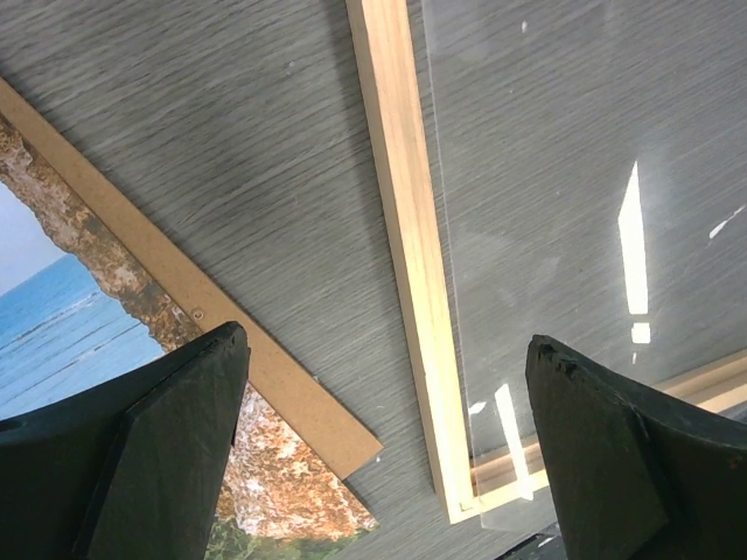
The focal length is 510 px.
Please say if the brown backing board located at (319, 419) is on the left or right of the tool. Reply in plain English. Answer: In this image, the brown backing board located at (319, 419) sits on the gripper's left.
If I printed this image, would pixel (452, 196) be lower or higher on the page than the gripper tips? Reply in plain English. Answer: In the image, pixel (452, 196) appears higher than the gripper tips.
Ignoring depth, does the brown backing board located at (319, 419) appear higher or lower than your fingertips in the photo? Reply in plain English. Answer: The brown backing board located at (319, 419) is lower in the photo.
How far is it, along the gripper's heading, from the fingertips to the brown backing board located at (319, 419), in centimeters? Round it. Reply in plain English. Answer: Depth-wise, along the approach, the brown backing board located at (319, 419) lies in front of the fingers by 2 cm.
